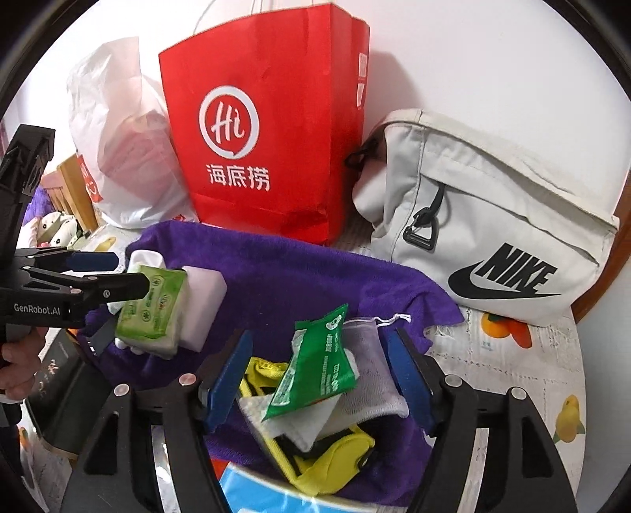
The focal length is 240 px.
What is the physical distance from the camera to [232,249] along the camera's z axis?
10.74 inches

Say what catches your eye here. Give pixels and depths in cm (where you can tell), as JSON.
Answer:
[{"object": "white mesh pouch", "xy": [366, 375]}, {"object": "grey Nike bag", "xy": [493, 236], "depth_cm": 17.7}, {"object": "dark green sachet", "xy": [316, 375], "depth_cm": 12.9}, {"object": "worktop", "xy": [512, 366], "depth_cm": 18.7}]

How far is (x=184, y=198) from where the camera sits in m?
0.334

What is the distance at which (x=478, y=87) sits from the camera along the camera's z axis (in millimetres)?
189

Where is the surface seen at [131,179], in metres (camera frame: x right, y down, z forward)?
(-0.273, -0.129, 0.255)

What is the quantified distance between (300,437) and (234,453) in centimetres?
5.7

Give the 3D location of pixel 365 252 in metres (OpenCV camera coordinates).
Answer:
(0.057, -0.020, 0.304)

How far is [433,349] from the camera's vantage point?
0.691ft

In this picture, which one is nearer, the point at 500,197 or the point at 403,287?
the point at 500,197

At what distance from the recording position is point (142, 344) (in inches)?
5.87

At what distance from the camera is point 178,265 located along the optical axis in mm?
269

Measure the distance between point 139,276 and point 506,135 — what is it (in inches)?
16.57

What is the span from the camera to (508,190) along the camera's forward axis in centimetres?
15.9

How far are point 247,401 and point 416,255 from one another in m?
0.193

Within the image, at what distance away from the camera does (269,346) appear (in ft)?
0.684

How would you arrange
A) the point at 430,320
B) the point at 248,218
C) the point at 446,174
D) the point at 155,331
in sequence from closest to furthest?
the point at 155,331 < the point at 446,174 < the point at 430,320 < the point at 248,218

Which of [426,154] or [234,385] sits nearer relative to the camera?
[234,385]

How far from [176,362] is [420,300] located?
23.6cm
